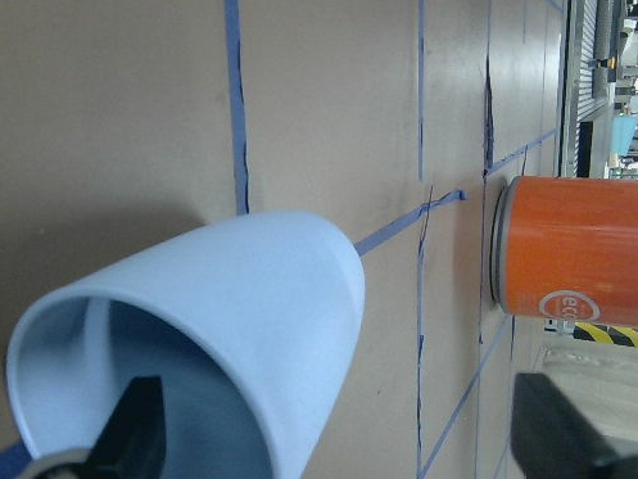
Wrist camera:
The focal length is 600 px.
the surface at <10, 407> depth ... 159 millimeters
the surface at <143, 396>-the surface at <185, 174> closer to camera ... the surface at <143, 396>
the surface at <333, 157> z-depth ... 323 millimeters
farther target (the surface at <158, 153>, the surface at <532, 474>) ... the surface at <158, 153>
